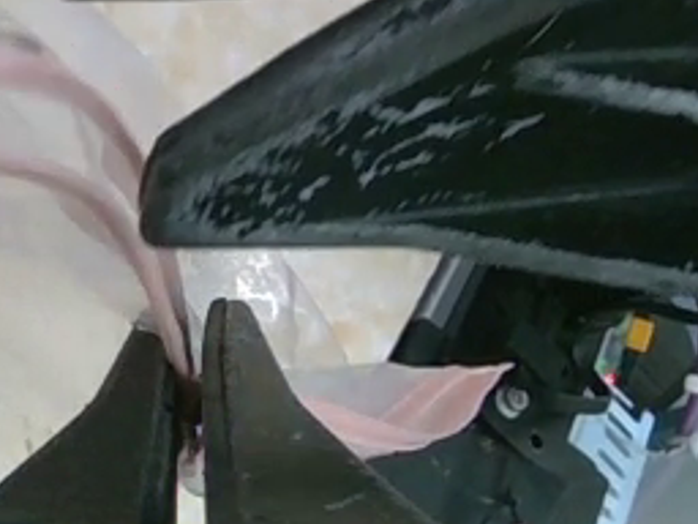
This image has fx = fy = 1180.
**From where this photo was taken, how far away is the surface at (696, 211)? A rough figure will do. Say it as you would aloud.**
One hundred thirty-three millimetres.

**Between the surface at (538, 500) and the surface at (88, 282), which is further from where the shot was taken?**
The surface at (538, 500).

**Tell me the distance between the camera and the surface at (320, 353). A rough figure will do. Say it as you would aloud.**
Four hundred fifty-five millimetres.

